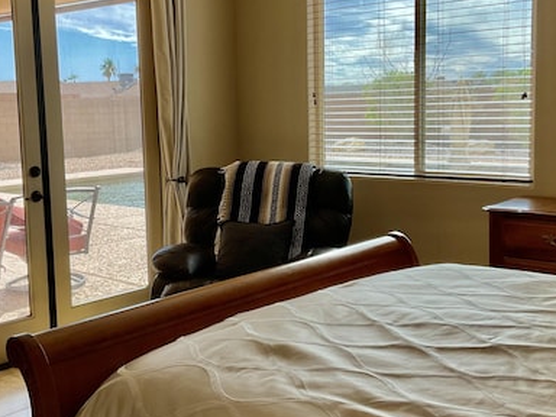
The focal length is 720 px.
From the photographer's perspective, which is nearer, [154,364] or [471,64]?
[154,364]

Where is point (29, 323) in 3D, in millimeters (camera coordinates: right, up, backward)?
(-1354, -627, -3880)

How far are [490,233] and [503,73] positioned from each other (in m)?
0.93

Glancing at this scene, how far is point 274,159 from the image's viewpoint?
476 centimetres

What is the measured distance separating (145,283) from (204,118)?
114 cm

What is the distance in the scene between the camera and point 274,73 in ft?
15.3

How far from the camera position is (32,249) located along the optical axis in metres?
3.86

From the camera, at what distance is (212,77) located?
186 inches

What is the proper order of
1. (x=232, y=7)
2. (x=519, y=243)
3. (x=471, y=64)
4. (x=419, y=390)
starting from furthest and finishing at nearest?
(x=232, y=7)
(x=471, y=64)
(x=519, y=243)
(x=419, y=390)

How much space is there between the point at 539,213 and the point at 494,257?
294mm

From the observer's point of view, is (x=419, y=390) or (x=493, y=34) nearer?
(x=419, y=390)

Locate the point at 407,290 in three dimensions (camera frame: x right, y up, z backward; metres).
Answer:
(0.37, -0.24, -2.11)

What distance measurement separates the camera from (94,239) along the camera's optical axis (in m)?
4.17

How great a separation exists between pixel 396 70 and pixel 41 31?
6.51 ft

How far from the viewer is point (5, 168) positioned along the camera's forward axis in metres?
3.73

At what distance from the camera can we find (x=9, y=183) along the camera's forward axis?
3.75 m

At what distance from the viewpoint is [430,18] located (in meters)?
3.96

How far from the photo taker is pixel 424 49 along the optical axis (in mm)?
4000

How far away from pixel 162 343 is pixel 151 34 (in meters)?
2.94

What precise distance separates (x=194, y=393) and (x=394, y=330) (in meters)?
0.54

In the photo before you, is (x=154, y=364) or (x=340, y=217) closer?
(x=154, y=364)

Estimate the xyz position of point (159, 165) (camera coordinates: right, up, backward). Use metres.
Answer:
(-0.74, 0.27, -4.46)

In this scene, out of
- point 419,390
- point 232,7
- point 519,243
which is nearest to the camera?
point 419,390
